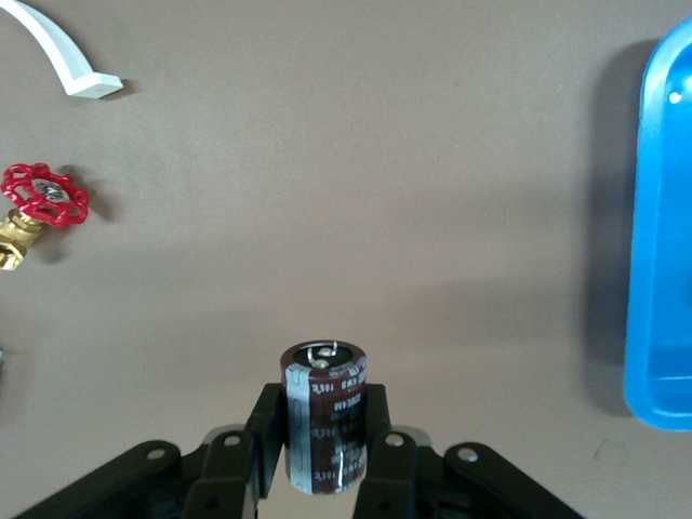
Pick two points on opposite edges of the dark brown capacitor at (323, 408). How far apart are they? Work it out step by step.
True size ≈ 5.2 cm
Edge pixels: (323, 341), (323, 493)
Size in the image = 493 − 341 = 152 px
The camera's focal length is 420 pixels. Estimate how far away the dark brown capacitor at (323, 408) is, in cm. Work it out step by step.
Depth = focal length × true size ÷ size in the image = 420 × 5.2 ÷ 152 = 14.4 cm
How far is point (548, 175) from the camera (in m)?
0.28
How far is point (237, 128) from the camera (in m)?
0.29
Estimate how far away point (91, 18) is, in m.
0.28
